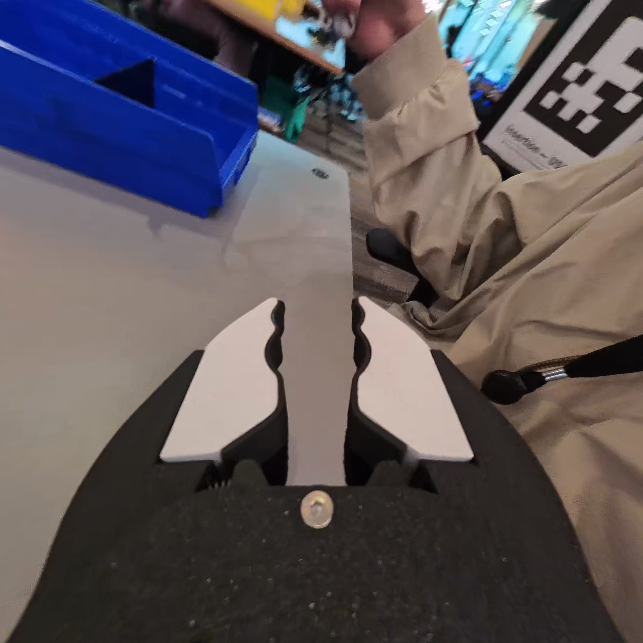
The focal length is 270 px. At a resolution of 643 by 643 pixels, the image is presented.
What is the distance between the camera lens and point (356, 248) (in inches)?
67.00

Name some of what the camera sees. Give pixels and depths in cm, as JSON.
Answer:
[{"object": "grey table", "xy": [104, 295], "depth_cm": 23.2}, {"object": "blue bin", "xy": [122, 115], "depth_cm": 24.4}]

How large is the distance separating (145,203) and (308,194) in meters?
0.26

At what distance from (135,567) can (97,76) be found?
1.918 ft

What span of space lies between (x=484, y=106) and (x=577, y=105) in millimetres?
2420

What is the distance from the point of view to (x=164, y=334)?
233mm

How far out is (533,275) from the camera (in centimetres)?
29.0

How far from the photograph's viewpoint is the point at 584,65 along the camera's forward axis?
41.6 cm

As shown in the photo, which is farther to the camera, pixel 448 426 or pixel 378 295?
pixel 378 295

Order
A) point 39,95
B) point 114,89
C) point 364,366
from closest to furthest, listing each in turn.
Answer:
point 364,366 < point 39,95 < point 114,89

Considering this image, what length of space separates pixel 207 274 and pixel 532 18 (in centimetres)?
393.2

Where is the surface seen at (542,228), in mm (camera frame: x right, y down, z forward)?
(257, -109, 314)

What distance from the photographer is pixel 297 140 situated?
2.28 metres

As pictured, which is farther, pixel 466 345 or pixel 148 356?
pixel 466 345

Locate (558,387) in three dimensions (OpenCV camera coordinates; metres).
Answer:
(0.224, 0.062, 0.255)

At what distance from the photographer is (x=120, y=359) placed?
8.22 inches

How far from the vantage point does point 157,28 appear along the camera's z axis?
144.0cm

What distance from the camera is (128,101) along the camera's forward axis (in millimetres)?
234
